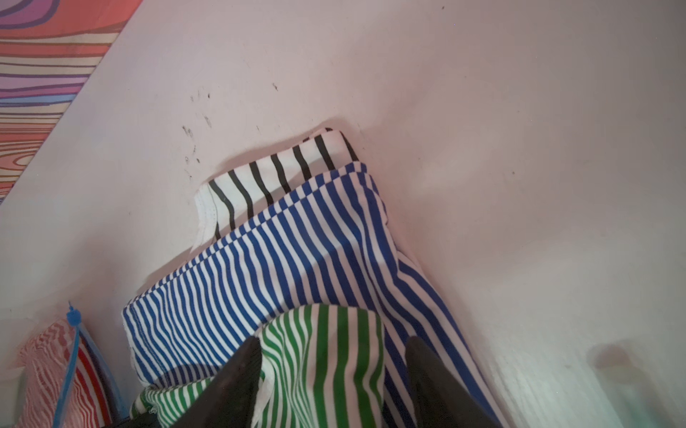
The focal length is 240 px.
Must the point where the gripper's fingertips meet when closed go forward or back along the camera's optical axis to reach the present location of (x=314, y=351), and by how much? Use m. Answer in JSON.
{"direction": "forward", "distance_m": 0.022}

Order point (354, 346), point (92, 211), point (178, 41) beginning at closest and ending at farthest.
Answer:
point (354, 346), point (178, 41), point (92, 211)

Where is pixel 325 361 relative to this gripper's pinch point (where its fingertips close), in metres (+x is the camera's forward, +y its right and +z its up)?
(0.017, -0.004, -0.014)

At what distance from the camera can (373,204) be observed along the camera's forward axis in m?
0.133

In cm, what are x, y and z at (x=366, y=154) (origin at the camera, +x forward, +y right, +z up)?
(15.9, 2.2, 3.6)

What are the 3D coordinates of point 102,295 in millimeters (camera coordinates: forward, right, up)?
(280, -268, -89)

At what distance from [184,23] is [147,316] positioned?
0.863 ft

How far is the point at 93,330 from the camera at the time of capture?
0.938 feet

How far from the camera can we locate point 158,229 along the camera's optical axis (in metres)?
0.242

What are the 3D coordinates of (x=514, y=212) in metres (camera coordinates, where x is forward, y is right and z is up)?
(0.127, 0.097, 0.001)

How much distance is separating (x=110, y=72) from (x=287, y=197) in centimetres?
30.0

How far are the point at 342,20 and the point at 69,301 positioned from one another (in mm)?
443

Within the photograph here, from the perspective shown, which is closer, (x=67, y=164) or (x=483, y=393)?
(x=483, y=393)

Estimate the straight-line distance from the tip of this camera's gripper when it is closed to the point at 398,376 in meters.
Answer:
0.061

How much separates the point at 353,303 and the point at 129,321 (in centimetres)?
23.8

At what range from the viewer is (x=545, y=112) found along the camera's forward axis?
0.123m

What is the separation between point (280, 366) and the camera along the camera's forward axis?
13.9 cm

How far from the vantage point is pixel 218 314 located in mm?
186

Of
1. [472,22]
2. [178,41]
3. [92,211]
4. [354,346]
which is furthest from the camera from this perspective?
[92,211]

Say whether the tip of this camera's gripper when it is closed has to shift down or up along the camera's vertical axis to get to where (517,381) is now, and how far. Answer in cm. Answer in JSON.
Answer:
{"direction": "down", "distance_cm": 3.2}

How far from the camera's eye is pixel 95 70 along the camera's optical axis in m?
0.296

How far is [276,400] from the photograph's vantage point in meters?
0.141

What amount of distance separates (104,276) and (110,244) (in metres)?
0.038

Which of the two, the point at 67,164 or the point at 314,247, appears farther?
the point at 67,164

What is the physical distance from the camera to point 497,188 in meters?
0.130

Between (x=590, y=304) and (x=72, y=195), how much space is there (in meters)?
0.505

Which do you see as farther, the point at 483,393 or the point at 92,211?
the point at 92,211
